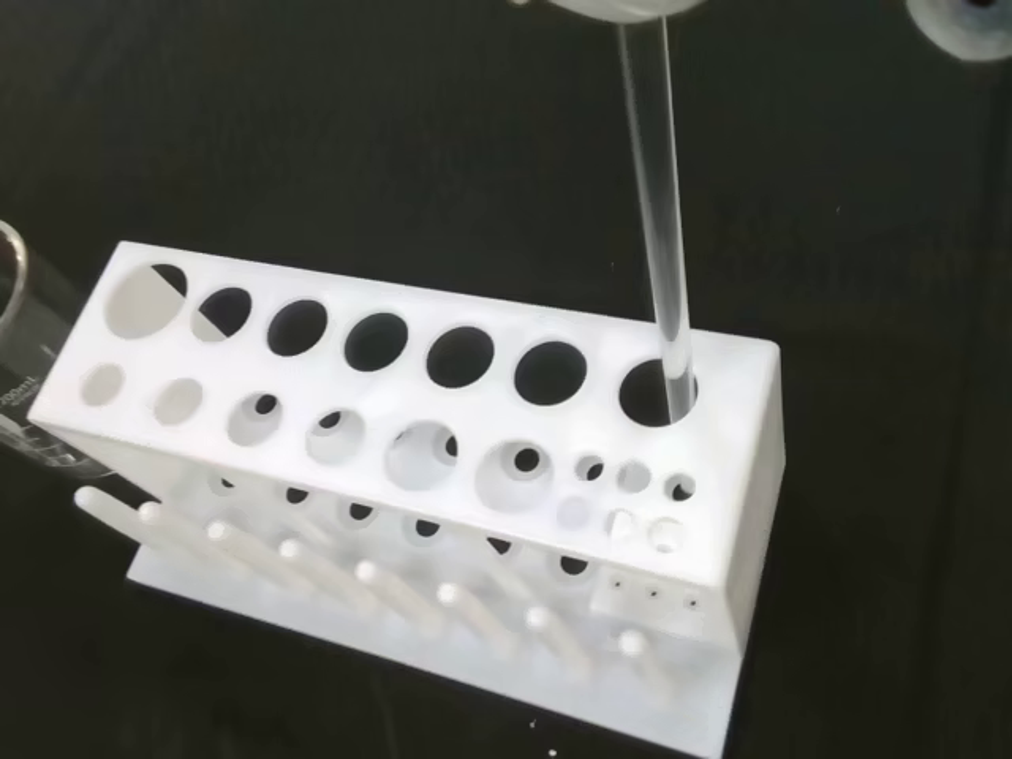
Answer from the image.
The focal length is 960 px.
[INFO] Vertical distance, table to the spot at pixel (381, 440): 9 centimetres.
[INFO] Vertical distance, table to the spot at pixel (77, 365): 9 centimetres.
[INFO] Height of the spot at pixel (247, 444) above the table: 9 centimetres.
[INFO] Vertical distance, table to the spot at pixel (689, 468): 9 centimetres.
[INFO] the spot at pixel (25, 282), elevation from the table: 10 centimetres.
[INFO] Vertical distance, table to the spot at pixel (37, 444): 4 centimetres.
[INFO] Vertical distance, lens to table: 33 centimetres.
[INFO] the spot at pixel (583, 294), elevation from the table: 0 centimetres.
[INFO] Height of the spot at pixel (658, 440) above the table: 9 centimetres.
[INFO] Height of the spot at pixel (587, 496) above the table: 9 centimetres.
